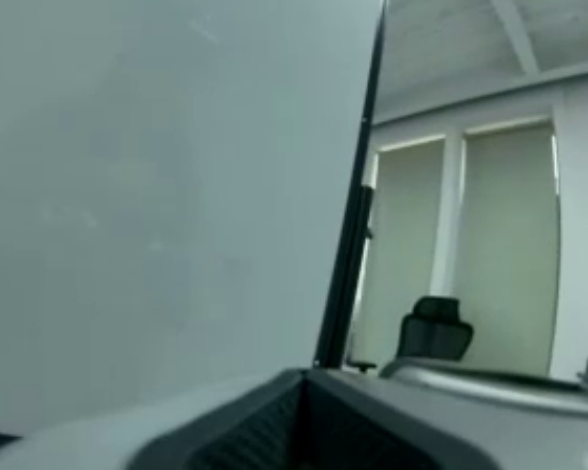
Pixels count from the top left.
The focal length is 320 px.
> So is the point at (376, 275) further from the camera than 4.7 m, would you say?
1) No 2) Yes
1
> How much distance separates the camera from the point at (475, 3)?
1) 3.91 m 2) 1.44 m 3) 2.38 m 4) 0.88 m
2
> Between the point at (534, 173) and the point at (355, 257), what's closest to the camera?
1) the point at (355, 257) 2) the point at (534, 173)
1
